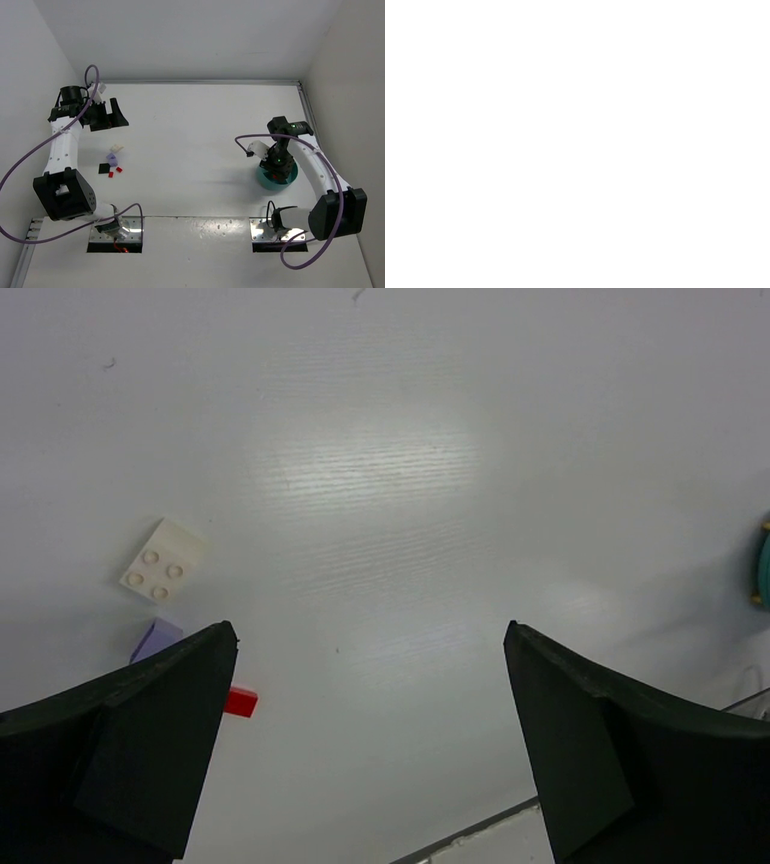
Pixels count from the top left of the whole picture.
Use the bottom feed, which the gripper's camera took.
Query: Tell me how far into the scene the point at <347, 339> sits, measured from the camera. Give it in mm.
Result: It's 333 millimetres away.
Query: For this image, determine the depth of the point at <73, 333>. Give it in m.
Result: Somewhere near 0.270 metres.
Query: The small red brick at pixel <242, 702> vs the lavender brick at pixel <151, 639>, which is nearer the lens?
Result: the lavender brick
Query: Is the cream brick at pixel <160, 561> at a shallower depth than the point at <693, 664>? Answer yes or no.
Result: Yes.
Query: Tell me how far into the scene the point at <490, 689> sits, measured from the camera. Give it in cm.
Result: Approximately 43.1 centimetres.
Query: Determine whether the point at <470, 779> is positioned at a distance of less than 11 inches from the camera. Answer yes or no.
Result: No.
